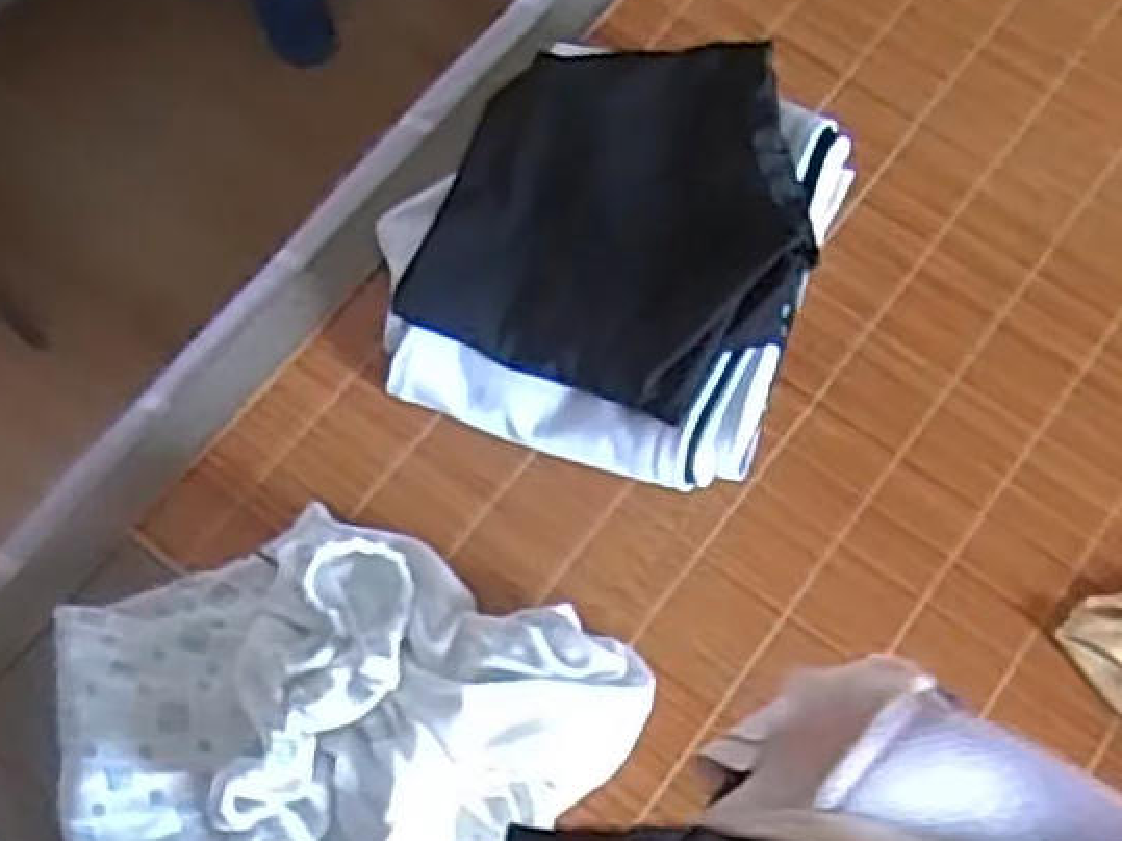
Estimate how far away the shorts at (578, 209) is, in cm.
78.1
